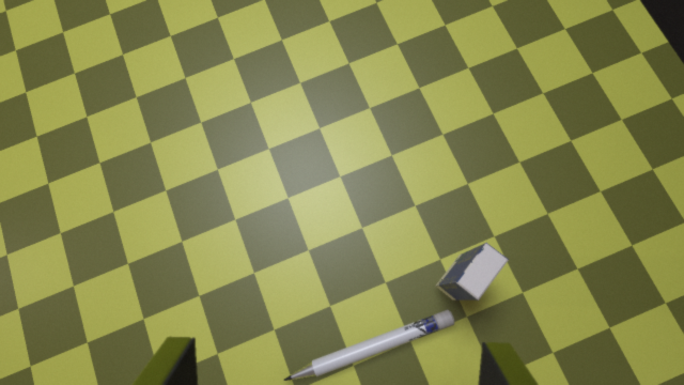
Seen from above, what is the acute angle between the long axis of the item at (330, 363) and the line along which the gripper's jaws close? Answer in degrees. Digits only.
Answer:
21
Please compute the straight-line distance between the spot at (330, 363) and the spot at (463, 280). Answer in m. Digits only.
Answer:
0.098
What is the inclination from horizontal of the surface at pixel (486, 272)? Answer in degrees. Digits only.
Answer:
0
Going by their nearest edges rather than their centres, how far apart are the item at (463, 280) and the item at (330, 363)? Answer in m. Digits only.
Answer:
0.007
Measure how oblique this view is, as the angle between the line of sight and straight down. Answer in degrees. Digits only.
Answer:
14
